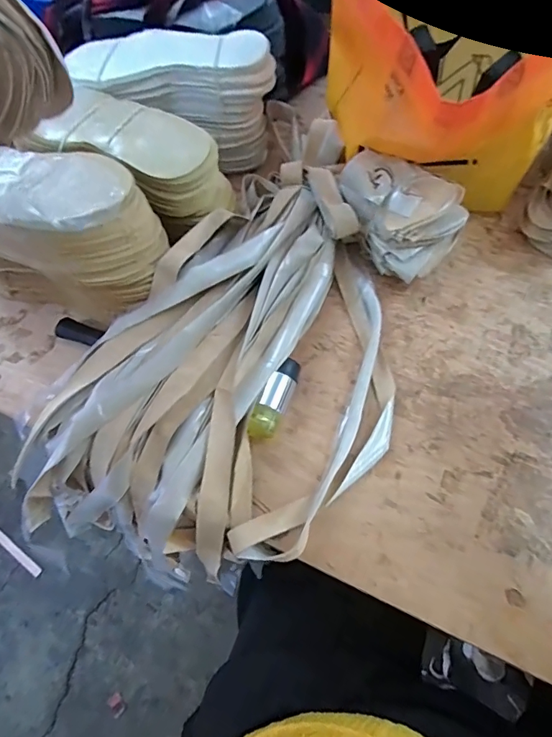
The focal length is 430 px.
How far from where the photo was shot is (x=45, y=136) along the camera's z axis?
45.0cm

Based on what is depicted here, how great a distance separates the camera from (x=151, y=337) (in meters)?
0.420

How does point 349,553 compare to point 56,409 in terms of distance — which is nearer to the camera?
point 349,553

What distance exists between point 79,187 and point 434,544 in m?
0.429

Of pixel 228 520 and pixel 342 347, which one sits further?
pixel 342 347

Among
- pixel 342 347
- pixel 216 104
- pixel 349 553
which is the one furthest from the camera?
pixel 216 104

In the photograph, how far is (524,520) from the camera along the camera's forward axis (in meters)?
0.366

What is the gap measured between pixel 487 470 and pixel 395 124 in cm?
33.8

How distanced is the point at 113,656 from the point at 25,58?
1.068m

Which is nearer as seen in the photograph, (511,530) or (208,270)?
(511,530)

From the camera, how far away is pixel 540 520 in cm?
36.6

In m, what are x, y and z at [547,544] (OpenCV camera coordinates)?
(0.224, 0.146, 0.356)

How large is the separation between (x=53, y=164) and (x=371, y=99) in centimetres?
32.4

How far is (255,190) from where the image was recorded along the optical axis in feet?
1.744

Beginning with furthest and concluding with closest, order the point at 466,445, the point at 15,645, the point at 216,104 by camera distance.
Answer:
the point at 15,645, the point at 216,104, the point at 466,445

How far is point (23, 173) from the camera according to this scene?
404 mm

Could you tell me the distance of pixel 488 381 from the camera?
1.419ft

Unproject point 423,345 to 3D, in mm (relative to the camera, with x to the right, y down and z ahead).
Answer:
(156, -25, 456)

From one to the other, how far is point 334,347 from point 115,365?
0.222 metres

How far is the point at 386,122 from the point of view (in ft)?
1.409

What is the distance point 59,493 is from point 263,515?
0.266 m

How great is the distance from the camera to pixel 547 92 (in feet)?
1.244

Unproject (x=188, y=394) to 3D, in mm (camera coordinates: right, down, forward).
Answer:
(-79, 23, 389)
